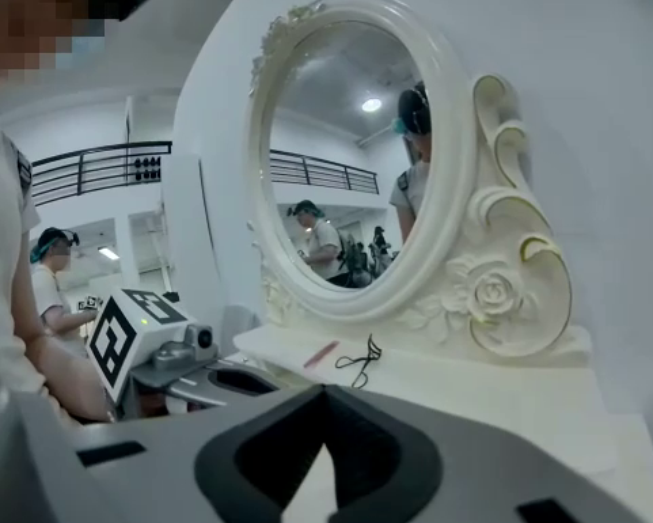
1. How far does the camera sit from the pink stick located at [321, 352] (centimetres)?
Maybe 34.2 cm.
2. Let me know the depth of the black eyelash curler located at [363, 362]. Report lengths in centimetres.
28.0 cm.
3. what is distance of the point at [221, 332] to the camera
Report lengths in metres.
1.082 m, roughly.
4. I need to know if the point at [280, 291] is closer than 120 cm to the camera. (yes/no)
yes
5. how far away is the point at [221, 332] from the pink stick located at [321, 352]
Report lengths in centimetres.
~98.9 cm
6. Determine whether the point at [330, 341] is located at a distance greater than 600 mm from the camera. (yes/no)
no
